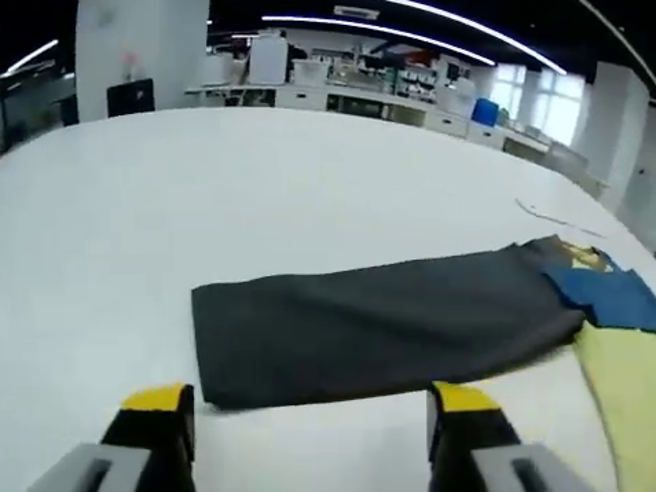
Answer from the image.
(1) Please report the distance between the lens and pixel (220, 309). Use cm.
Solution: 17.0 centimetres.
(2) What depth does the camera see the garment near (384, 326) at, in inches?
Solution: 7.0 inches.
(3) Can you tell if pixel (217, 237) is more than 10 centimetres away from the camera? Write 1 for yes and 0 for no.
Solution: 1
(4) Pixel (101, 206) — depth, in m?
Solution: 0.262 metres.
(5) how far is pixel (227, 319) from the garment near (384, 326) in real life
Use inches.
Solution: 3.9 inches.
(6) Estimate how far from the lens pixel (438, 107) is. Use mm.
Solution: 2266 millimetres.
